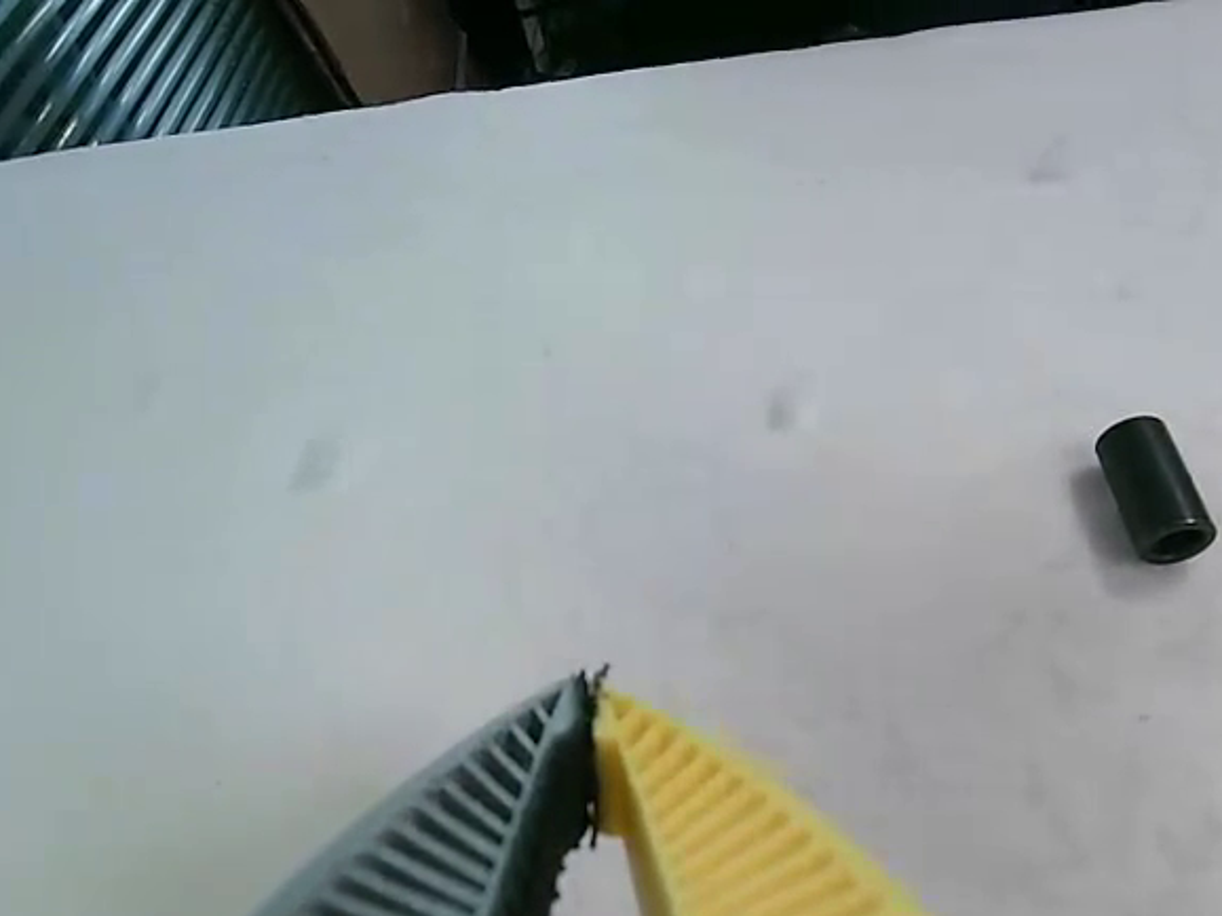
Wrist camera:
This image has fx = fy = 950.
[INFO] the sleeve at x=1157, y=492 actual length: 3.7 centimeters
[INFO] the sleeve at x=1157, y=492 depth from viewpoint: 23.0 centimeters
